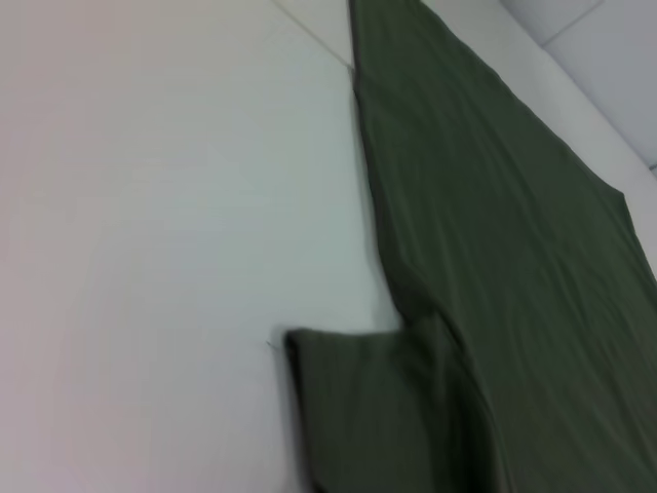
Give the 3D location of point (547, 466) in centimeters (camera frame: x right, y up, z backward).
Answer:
(11.6, -11.1, -32.5)

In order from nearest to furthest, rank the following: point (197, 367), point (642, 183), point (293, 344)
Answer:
point (197, 367) → point (293, 344) → point (642, 183)

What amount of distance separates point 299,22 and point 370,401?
25.2 centimetres

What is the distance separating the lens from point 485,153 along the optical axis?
0.523 metres

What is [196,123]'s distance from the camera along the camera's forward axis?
264mm

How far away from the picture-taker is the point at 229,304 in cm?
22.3

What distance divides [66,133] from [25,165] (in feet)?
0.076

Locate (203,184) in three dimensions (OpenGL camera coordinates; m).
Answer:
(-0.046, 0.026, -0.247)

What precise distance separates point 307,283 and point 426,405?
0.078 meters

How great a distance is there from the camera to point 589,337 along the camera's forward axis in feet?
1.560

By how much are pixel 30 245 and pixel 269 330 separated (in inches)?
3.47

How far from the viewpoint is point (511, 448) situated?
30.8 cm

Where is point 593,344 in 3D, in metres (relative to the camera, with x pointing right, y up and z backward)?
(0.205, -0.071, -0.475)

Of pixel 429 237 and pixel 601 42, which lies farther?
pixel 601 42

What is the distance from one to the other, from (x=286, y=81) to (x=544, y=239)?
0.282m

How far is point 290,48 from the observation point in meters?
0.367

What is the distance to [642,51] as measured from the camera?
1045 mm

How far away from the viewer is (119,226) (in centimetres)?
20.5

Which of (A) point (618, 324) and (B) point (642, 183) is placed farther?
(B) point (642, 183)

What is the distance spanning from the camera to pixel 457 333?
0.310m

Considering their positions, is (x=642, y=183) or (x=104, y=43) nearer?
(x=104, y=43)

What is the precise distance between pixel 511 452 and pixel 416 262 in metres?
0.105

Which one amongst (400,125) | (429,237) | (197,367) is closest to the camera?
(197,367)
